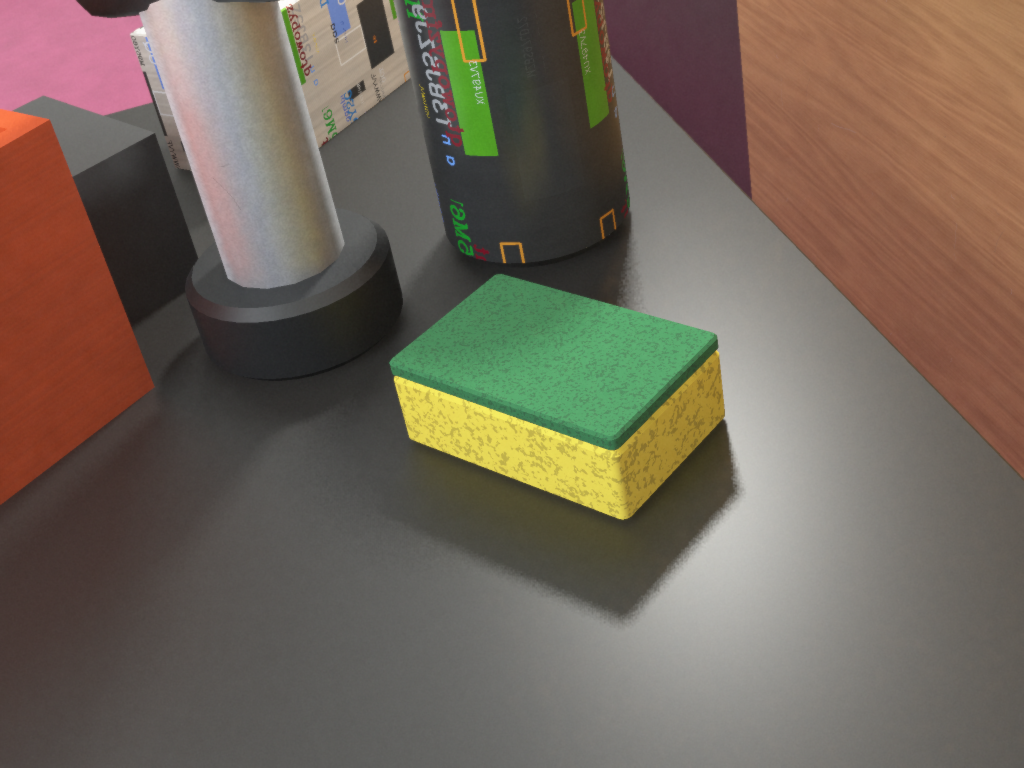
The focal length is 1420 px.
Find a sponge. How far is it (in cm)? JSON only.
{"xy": [562, 392], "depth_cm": 46.6}
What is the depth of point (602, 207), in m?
0.593
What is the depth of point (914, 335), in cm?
79.5
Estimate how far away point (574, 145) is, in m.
0.569
